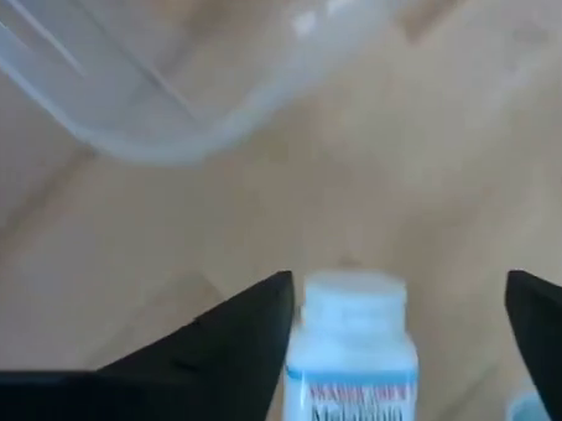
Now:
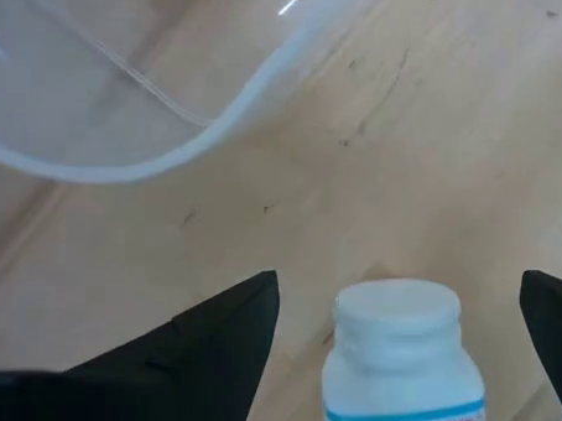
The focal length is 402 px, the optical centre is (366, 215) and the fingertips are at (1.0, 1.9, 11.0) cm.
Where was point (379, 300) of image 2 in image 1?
[343, 286]
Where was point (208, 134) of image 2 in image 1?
[217, 134]
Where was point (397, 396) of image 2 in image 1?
[347, 363]
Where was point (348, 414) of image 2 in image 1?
[306, 372]
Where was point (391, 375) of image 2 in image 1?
[344, 345]
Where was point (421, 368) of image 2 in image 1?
[369, 343]
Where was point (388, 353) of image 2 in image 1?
[343, 327]
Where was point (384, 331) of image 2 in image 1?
[342, 309]
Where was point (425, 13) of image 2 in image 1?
[408, 54]
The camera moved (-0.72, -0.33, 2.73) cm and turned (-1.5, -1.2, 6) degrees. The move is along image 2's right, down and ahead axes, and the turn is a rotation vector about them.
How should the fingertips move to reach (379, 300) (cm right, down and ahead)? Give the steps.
Match in image 1: (343, 286)
Lens distortion: small
With the camera's turn undone = (343, 286) rotated by (1.5, 1.2, -6) degrees = (358, 277)
Disparity in y = 277 - 300 = -23 px
Pixels from centre = 277 - 215 = 62 px
Depth = (focal length * move down - pixels from centre * move ahead) / disparity = (402 * (-0.33) - 62 * 2.73) / (-23) = (-132.66 - 169.26) / (-23) = -301.92 / (-23) = 13.1 cm
Right of the camera = (x - centre x) * depth / focal length = (379 - 366) * 13.1 / 402 = 0.4 cm
Down from the camera = (y - centre y) * depth / focal length = (300 - 215) * 13.1 / 402 = 2.8 cm
Offset = (right, down, depth) - fingertips = (0.4, 2.8, 13.1) - (1.0, 1.9, 11.0) = (-0.6, 0.9, 2.1) cm
Is that point where the fingertips would close? no
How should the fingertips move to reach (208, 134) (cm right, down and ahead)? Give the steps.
Match in image 1: (217, 134)
Lens distortion: small, but there's too little parallax to triangulate reliably
Depth by eye ≈ 13.1 cm
Right of the camera = (x - centre x) * depth / focal length = (208 - 366) * 13.1 / 402 = -5.1 cm
Down from the camera = (y - centre y) * depth / focal length = (134 - 215) * 13.1 / 402 = -2.6 cm
Offset = (right, down, depth) - fingertips = (-5.1, -2.6, 13.1) - (1.0, 1.9, 11.0) = (-6.1, -4.5, 2.1) cm
Is that point where the fingertips would close? no
